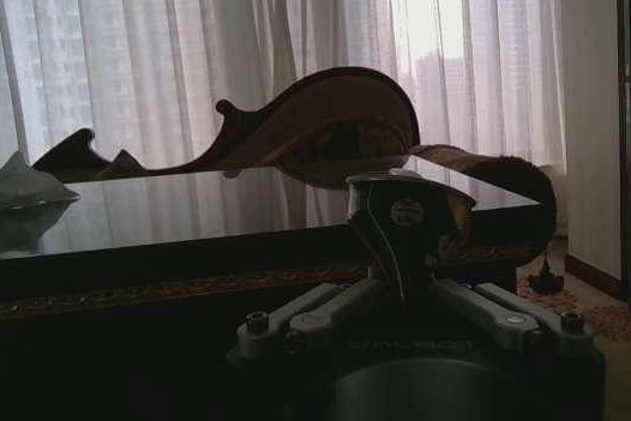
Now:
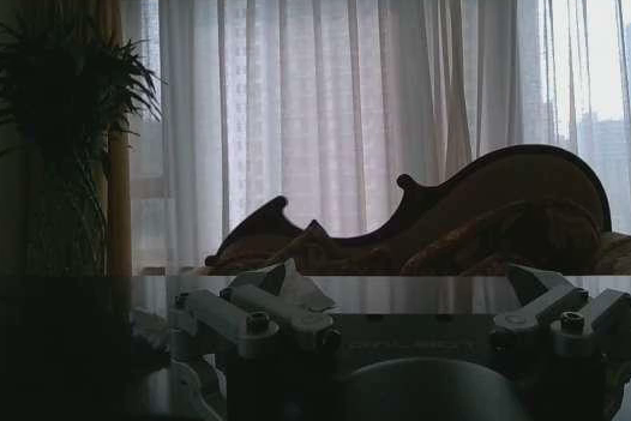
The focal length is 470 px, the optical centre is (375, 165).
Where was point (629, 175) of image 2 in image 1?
[441, 97]
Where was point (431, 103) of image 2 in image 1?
[254, 28]
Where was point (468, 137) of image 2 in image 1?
[294, 65]
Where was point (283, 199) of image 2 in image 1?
[89, 132]
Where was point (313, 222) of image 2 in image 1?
[122, 153]
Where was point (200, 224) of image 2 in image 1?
out of view
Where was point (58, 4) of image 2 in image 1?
out of view
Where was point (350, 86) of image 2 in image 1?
[164, 9]
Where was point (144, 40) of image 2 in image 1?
out of view
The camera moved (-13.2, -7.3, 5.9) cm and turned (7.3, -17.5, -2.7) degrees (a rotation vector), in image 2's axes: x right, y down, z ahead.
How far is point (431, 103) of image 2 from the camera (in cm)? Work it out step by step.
Same point in image 1: (254, 28)
Lens distortion: small
Without the rotation = (254, 28) rotated by (-7.3, 17.5, 2.7) degrees = (406, 92)
Parallax in x = 406 - 431 = -25 px
Pixels from centre = 406 - 375 = 31 px
Depth = (focal length · move right - pixels from centre · move ahead) / parallax = (470 · (-13.2) - 31 · 5.9) / (-25) = (-6204 - 182.9) / (-25) = -6386.9 / (-25) = 255.5 cm
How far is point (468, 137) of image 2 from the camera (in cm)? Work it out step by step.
Same point in image 1: (294, 65)
Lens distortion: small
Without the rotation = (294, 65) rotated by (-7.3, 17.5, 2.7) degrees = (442, 127)
Parallax in x = 442 - 468 = -26 px
Pixels from centre = 442 - 375 = 67 px
Depth = (focal length · move right - pixels from centre · move ahead) / parallax = (470 · (-13.2) - 67 · 5.9) / (-26) = (-6204 - 395.3) / (-26) = -6599.3 / (-26) = 253.8 cm
